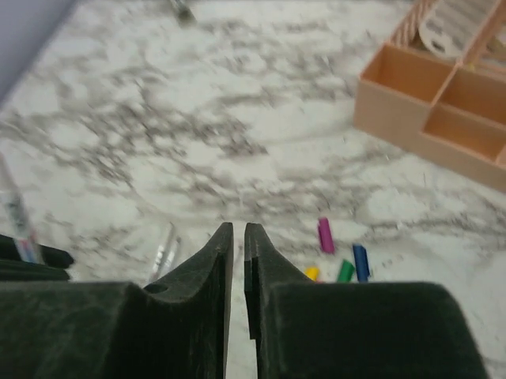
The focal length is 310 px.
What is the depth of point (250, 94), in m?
0.480
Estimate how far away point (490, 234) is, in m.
0.329
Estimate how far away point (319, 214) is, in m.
0.376
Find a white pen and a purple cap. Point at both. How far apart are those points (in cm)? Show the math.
White pen: at (28, 249), depth ≈ 19.7 cm
Purple cap: at (324, 228), depth ≈ 35.8 cm
Difference in the image plane ≈ 22.5 cm
Depth difference = 35.8 - 19.7 = 16.1 cm
Total distance = sqrt(difference in the image plane^2 + depth difference^2) = sqrt(22.5^2 + 16.1^2) = 27.7 cm
